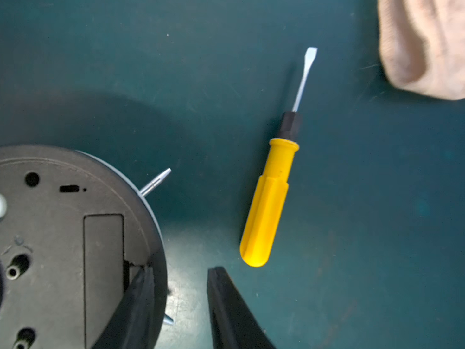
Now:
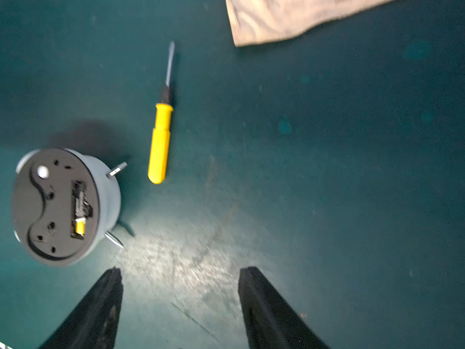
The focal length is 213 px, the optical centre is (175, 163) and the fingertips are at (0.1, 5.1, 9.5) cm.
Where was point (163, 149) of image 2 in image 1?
[276, 212]
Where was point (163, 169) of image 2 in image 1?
[269, 245]
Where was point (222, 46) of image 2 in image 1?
[365, 78]
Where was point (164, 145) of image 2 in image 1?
[278, 206]
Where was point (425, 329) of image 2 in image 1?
out of view
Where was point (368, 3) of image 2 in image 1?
out of view
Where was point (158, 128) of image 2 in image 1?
[275, 176]
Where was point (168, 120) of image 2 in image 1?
[289, 167]
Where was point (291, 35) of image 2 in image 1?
[455, 98]
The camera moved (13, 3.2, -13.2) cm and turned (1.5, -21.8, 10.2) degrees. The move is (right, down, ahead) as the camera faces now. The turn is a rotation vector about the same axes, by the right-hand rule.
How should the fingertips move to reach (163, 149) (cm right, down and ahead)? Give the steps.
Match in image 1: (276, 212)
Lens distortion: small
Without the rotation = (276, 212) rotated by (-1.5, 21.8, -10.2) degrees = (417, 202)
Shift in x = 417 - 163 = 254 px
Pixels from centre = 417 - 175 = 242 px
Depth = (focal length * move right - pixels from centre * move ahead) / shift = (213 * 13 - 242 * (-13.2)) / 254 = (2769 - (-3194.4)) / 254 = 5963.4 / 254 = 23.5 cm
Right of the camera ~ -1.4 cm
Down from the camera ~ -1.4 cm
From the fingertips = (right, down, depth) - fingertips = (-1.4, -1.4, 23.5) - (0.1, 5.1, 9.5) = (-1.5, -6.5, 14.0) cm
Between the fingers? no
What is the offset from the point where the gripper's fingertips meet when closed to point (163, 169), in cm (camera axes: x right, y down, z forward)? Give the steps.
Match in image 1: (269, 245)
Lens distortion: small
Without the rotation = (269, 245) rotated by (-1.5, 21.8, -10.2) degrees = (415, 247)
Shift in x = 415 - 163 = 252 px
Pixels from centre = 415 - 175 = 240 px
Depth = (focal length * move right - pixels from centre * move ahead) / shift = (213 * 13 - 240 * (-13.2)) / 252 = (2769 - (-3168)) / 252 = 5937 / 252 = 23.6 cm
Right of the camera = (x - centre x) * depth / focal length = (163 - 175) * 23.6 / 213 = -1.3 cm
Down from the camera = (y - centre y) * depth / focal length = (169 - 163) * 23.6 / 213 = 0.7 cm
From the fingertips = (right, down, depth) - fingertips = (-1.3, 0.7, 23.6) - (0.1, 5.1, 9.5) = (-1.4, -4.4, 14.1) cm
Between the fingers? no
